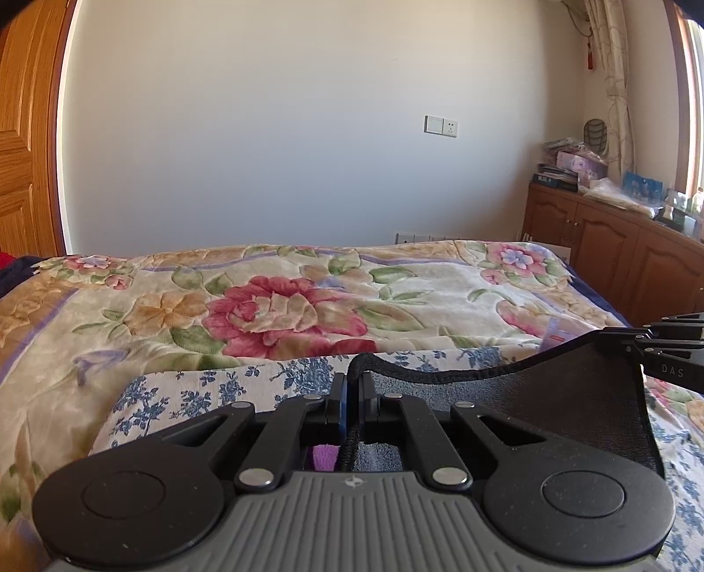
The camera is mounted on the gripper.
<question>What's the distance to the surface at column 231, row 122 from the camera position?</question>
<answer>Its depth is about 1184 mm.</answer>
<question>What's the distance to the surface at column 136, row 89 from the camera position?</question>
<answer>Its depth is about 985 mm.</answer>
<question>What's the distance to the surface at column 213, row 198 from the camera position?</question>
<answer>Its depth is about 1321 mm.</answer>
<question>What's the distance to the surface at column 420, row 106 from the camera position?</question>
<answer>Its depth is about 1298 mm.</answer>
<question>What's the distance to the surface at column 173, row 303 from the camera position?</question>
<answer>Its depth is about 522 mm.</answer>
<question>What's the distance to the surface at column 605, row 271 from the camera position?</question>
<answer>Its depth is about 1097 mm.</answer>
